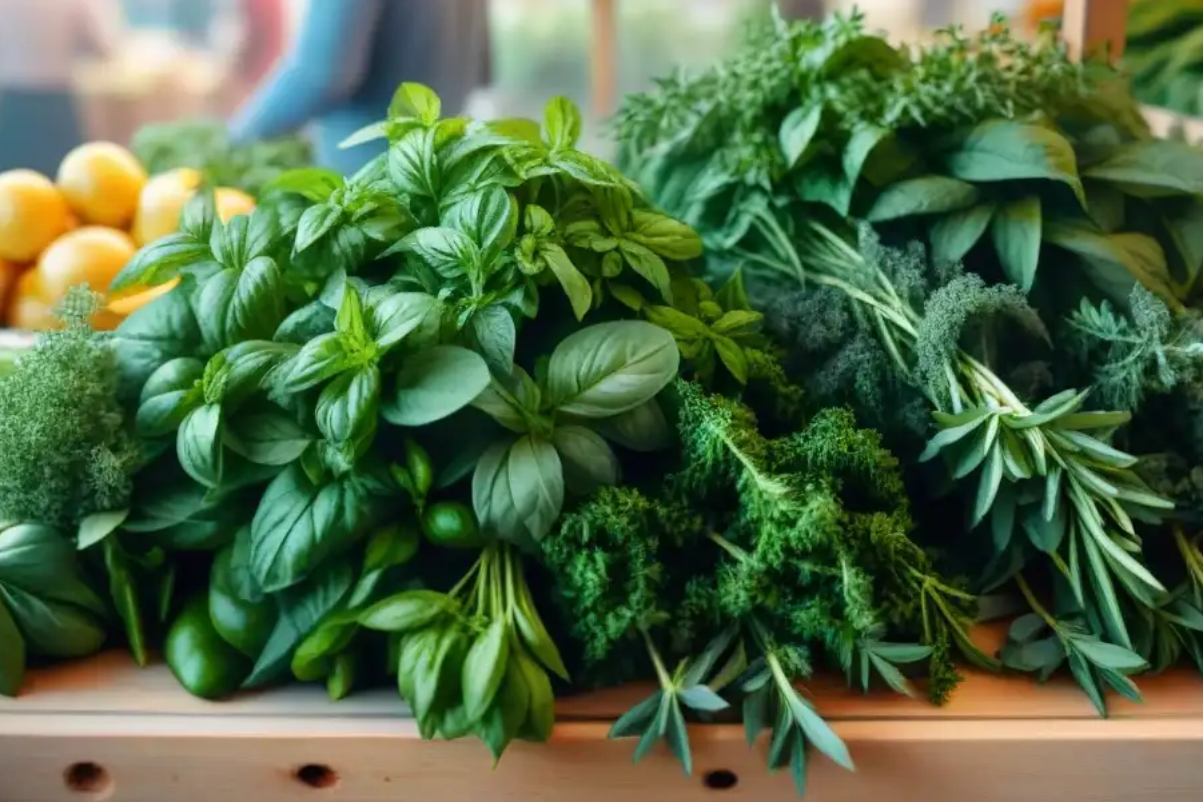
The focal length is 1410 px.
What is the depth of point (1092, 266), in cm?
100.1
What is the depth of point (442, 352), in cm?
85.9
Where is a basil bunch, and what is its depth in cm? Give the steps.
Location: (398, 392)
Endpoints: (168, 659), (617, 174)
Size in the image = √((617 - 168)² + (659 - 174)²) = 661 px
Real size ≈ 41.5 cm
Depth = focal length · real size / size in the image = 1410 · 41.5 / 661 = 88.5 cm
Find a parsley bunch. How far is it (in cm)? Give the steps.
Location: (752, 579)
Endpoints: (556, 587), (957, 587)
Size in the image = 957 - 556 = 401 px
Real size ≈ 24.7 cm
Depth = focal length · real size / size in the image = 1410 · 24.7 / 401 = 86.9 cm
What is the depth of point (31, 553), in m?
0.89
